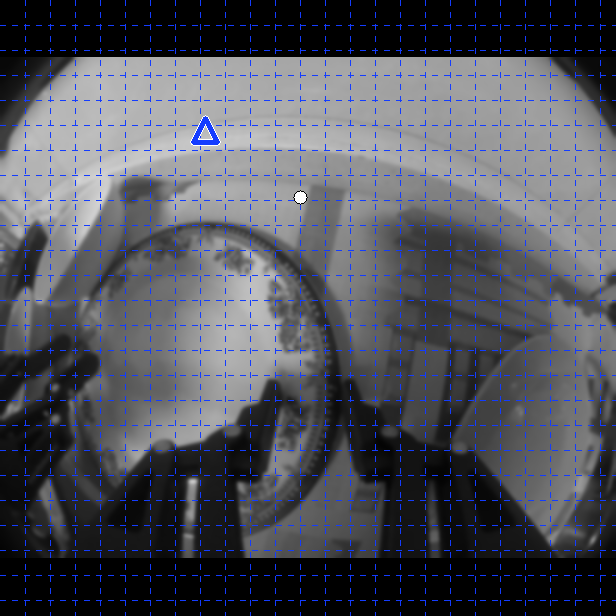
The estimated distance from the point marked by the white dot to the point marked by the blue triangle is 114mm.
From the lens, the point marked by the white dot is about 166mm away.
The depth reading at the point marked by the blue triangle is 142mm.
